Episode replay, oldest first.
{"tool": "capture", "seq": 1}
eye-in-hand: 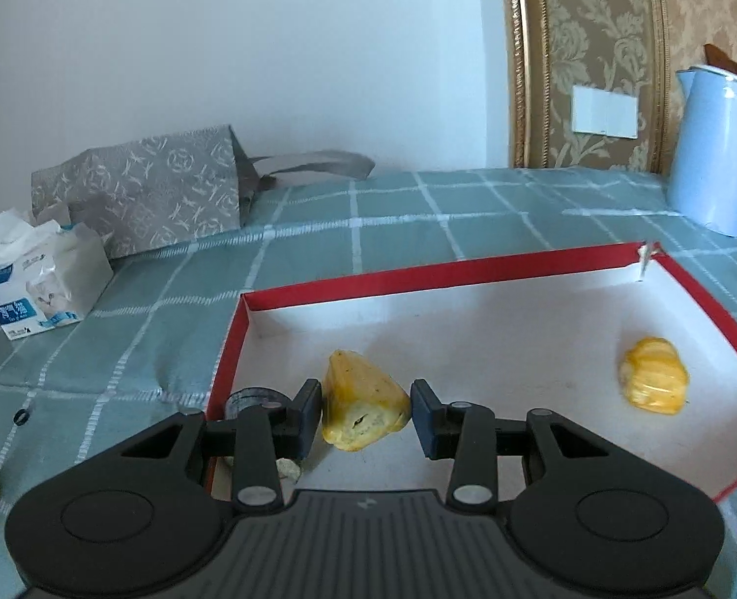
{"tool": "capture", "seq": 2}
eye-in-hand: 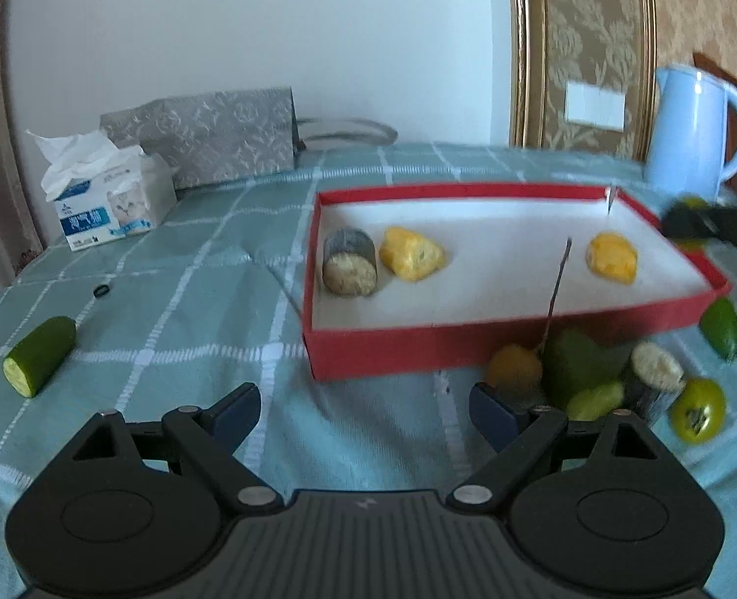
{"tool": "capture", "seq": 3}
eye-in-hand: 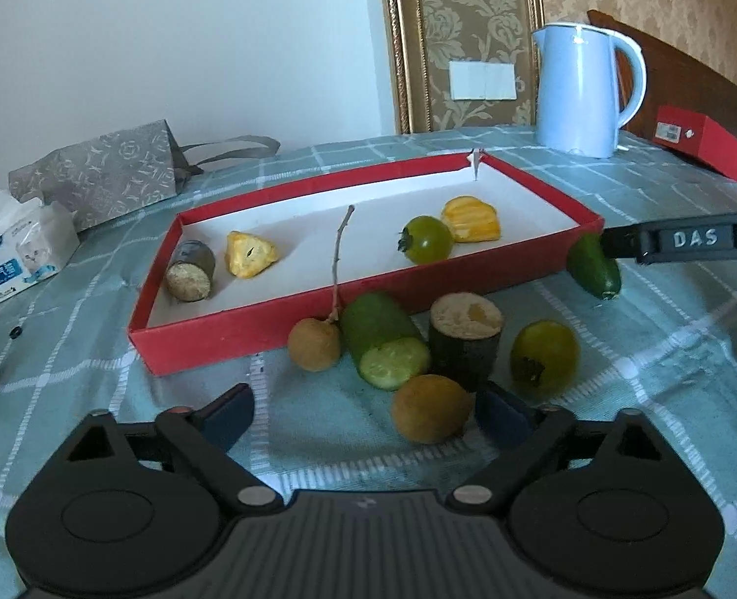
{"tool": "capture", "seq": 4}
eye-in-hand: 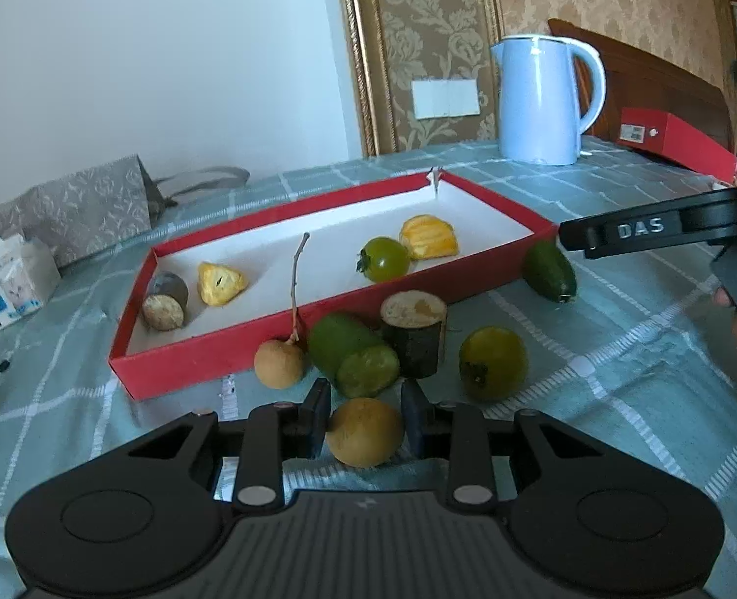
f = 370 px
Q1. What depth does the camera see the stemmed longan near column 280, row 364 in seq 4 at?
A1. 0.181 metres

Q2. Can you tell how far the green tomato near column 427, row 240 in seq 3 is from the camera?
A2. 0.236 metres

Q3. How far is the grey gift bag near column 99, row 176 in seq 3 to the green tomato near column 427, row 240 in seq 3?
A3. 0.475 metres

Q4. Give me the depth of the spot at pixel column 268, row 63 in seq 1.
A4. 0.539 metres

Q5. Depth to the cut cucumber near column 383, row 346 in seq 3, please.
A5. 0.158 metres

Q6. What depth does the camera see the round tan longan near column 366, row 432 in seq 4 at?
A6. 0.127 metres

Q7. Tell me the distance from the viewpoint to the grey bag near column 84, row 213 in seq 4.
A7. 0.412 metres

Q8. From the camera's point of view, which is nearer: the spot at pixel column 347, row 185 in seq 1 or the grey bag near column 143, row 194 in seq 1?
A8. the grey bag near column 143, row 194 in seq 1

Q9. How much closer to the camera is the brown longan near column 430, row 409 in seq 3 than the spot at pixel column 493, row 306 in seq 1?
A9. 0.109 metres

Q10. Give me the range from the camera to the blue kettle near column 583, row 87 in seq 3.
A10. 0.453 metres

